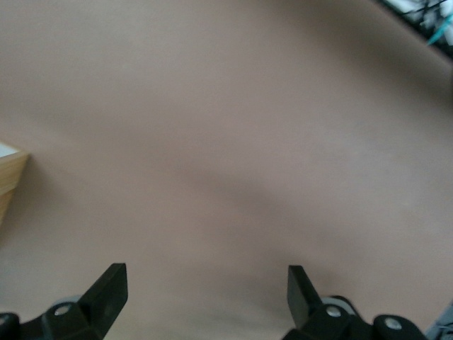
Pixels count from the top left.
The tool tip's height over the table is 38 centimeters.
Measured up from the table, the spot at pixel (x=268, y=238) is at 0 centimeters.
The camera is 53 centimeters above the table.
